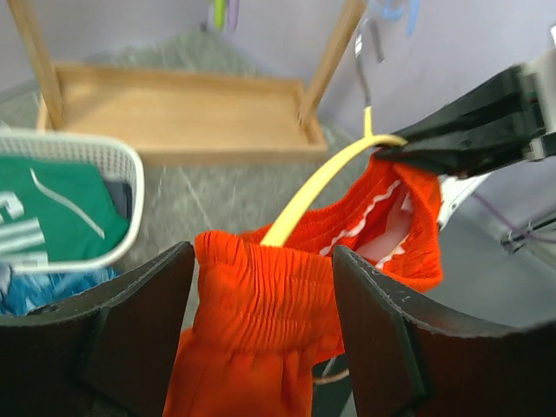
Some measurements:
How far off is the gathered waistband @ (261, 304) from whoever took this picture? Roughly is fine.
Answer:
Roughly 133 mm
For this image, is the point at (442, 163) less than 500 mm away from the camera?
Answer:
Yep
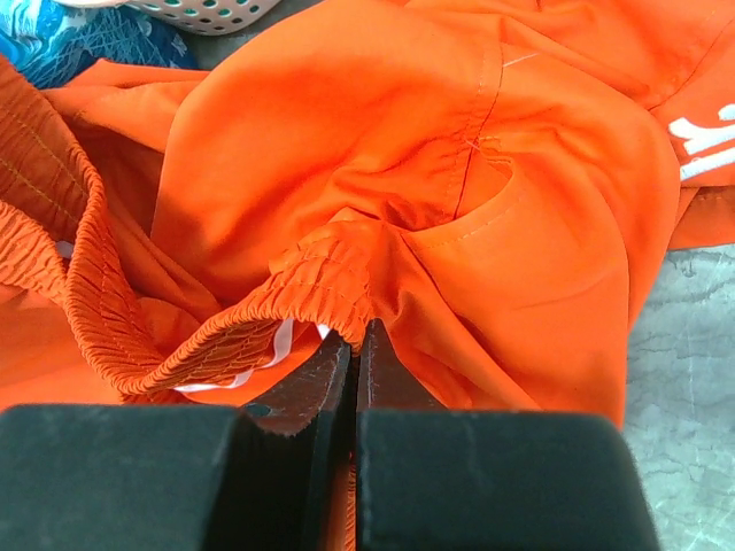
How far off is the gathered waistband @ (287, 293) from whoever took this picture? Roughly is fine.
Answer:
Roughly 131 mm
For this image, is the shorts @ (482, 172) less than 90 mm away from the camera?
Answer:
Nope
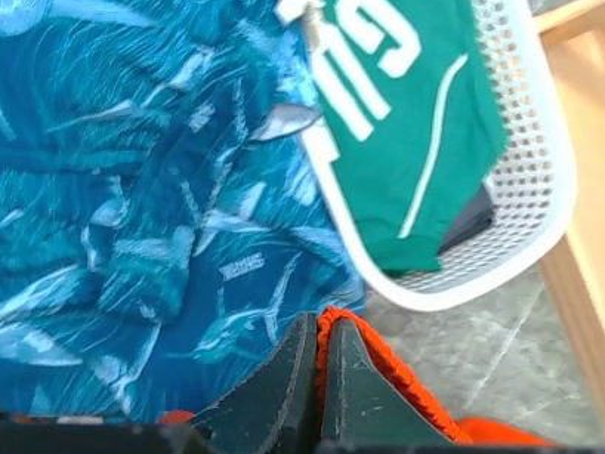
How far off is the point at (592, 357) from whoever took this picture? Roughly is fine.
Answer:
Roughly 558 mm
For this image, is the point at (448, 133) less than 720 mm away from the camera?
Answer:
Yep
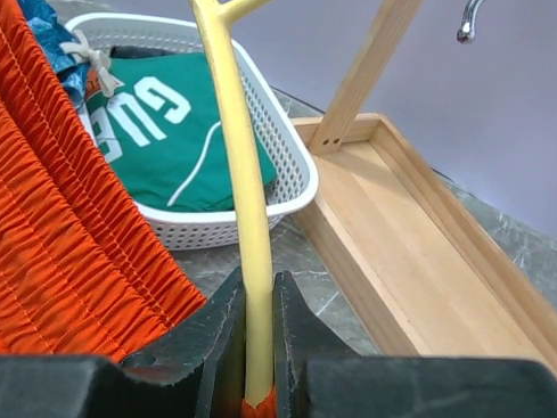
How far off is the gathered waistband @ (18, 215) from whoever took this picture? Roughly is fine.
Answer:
Roughly 169 mm
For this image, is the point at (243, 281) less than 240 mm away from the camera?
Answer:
Yep
